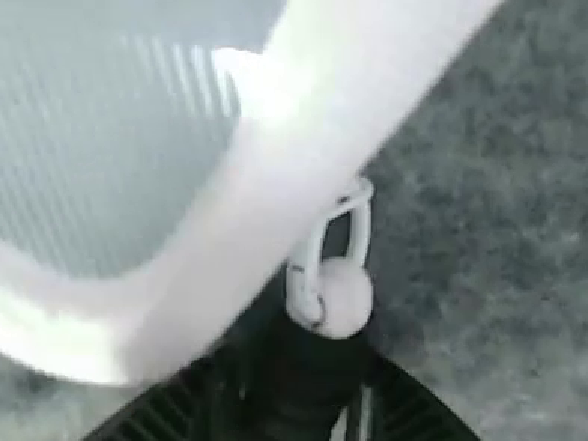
How far does the point at (173,342) lie from the point of view of this shot?
=> around 4.7 inches
How far does the camera sit from the point at (566,244)?
=> around 4.5 inches
From where this photo was taken, how far away is the point at (66,217)?
=> around 4.8 inches
At what distance from the camera does the point at (512,95) appear?
=> around 4.2 inches
Please estimate how far the point at (512,95) lies from the point at (355,208).
=> around 1.2 inches
What's the length of the vector from the point at (566,244) to the point at (173,342)?
=> around 2.8 inches
